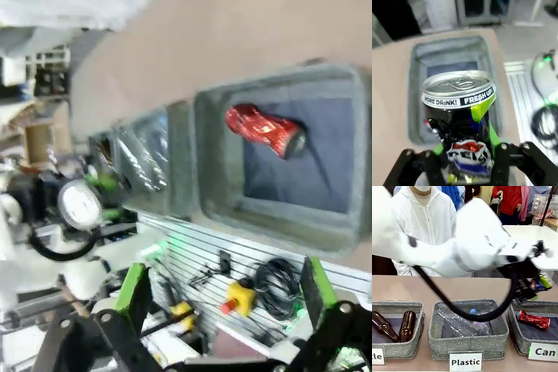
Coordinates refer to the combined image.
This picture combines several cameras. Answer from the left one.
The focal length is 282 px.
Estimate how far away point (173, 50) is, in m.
0.595
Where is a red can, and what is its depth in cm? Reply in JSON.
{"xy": [264, 130], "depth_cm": 39.9}
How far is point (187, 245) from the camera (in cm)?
96.1
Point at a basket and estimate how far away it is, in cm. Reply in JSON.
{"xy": [310, 174], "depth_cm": 40.0}
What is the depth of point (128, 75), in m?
0.774
